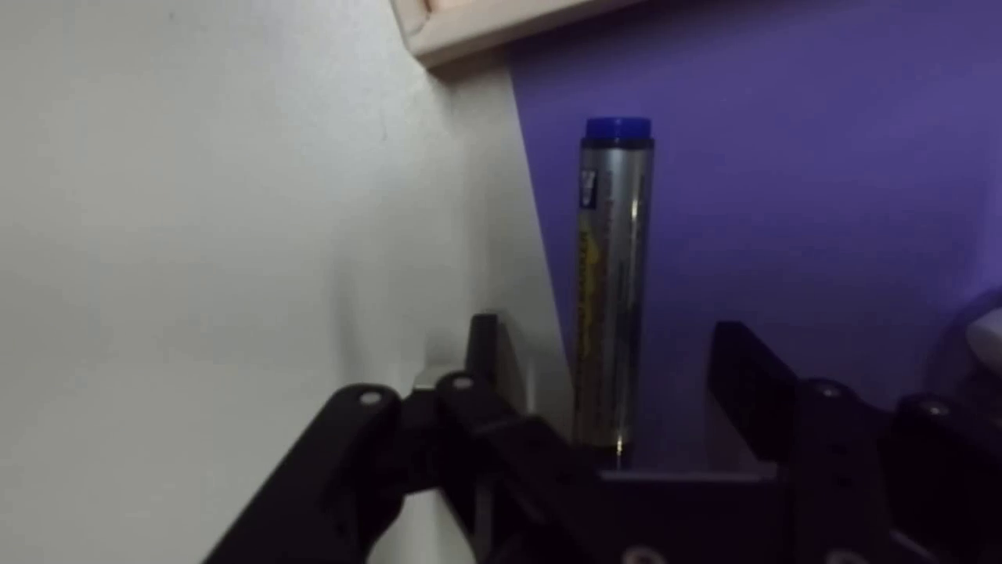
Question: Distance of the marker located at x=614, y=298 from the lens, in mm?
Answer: about 150 millimeters

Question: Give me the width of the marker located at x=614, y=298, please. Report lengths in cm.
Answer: about 1.7 centimeters

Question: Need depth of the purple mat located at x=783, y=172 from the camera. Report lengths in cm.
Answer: about 16.3 centimeters

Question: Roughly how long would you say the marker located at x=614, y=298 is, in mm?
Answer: about 89 millimeters

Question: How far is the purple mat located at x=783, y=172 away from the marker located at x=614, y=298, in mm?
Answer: about 62 millimeters

